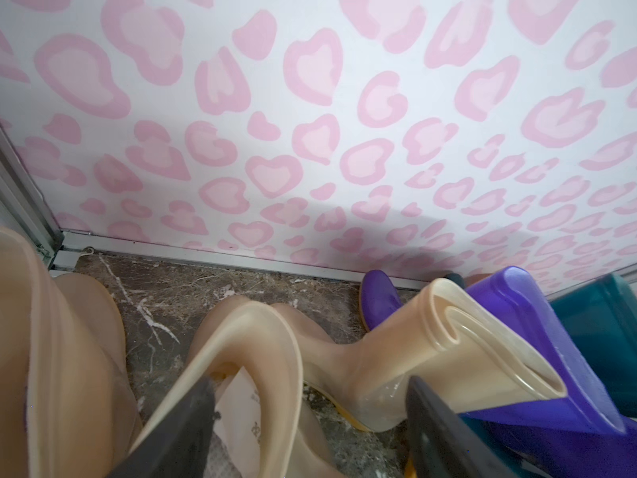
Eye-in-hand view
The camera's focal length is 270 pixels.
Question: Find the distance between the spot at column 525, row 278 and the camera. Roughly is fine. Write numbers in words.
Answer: three hundred four millimetres

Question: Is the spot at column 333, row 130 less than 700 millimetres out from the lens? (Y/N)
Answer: Y

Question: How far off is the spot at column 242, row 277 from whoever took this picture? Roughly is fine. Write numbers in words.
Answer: four hundred fifty-nine millimetres

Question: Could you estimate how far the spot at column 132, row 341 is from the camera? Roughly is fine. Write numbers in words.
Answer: three hundred fifty-one millimetres

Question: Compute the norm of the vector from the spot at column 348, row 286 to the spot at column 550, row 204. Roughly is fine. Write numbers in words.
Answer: three hundred sixty-four millimetres

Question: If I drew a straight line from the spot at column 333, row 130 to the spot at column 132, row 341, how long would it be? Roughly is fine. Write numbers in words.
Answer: three hundred sixty-six millimetres

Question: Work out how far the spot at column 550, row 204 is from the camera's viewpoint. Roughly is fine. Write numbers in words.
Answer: four hundred fifty-seven millimetres

